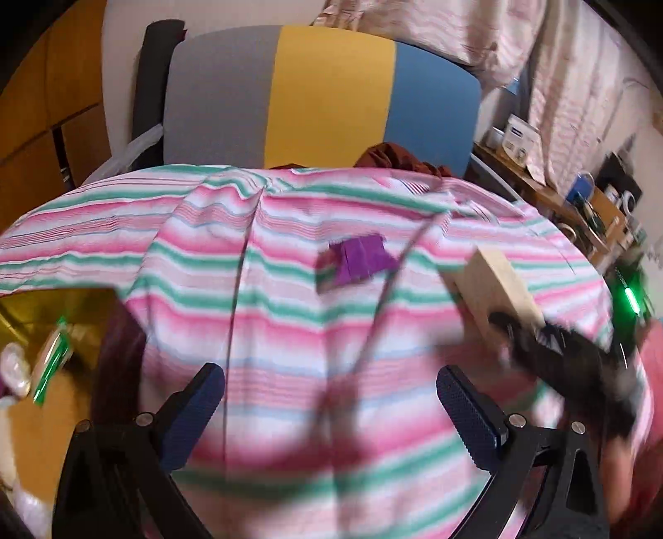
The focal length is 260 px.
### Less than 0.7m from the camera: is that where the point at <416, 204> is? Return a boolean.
true

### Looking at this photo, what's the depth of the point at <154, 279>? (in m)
0.176m

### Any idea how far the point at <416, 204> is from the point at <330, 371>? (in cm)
24.0cm

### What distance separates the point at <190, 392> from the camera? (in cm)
7.8cm

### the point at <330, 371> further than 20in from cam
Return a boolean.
false

